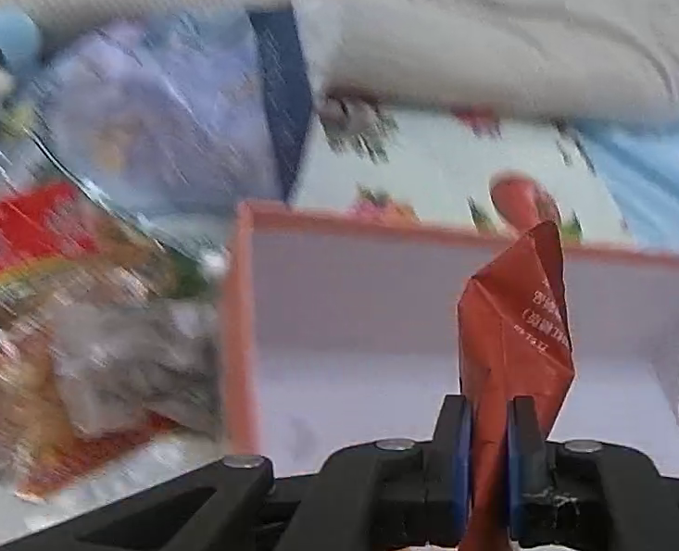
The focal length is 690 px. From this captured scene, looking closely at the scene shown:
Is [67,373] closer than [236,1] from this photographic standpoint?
Yes

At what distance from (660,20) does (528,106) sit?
23.8 cm

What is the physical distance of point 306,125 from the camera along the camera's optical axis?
1.341 feet

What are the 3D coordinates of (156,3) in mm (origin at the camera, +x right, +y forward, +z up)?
(-142, 473, 195)

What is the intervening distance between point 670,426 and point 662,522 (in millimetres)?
446

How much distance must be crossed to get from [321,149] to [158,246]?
0.555ft

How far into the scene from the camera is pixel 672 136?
0.729 m

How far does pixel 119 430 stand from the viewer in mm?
349

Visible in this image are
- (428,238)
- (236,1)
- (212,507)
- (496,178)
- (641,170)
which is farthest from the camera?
(641,170)

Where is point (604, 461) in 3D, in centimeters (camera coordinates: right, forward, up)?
(3.9, 9.7, -2.9)

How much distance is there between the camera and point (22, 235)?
0.366m

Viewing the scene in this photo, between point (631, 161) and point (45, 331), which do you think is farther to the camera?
point (631, 161)

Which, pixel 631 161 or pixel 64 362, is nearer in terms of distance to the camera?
pixel 64 362

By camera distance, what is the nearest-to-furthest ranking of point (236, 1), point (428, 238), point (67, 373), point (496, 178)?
point (67, 373) < point (428, 238) < point (236, 1) < point (496, 178)

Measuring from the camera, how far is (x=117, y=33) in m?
0.428

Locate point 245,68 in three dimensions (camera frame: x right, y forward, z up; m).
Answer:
(-0.060, 0.409, 0.124)

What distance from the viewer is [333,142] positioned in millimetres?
545

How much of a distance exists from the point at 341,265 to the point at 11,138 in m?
0.219

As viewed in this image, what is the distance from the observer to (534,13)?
679 mm

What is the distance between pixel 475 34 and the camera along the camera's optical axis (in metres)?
0.607

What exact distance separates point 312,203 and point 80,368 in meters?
0.230

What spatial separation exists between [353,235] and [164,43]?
0.191 m

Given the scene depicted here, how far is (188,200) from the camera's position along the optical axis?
436mm
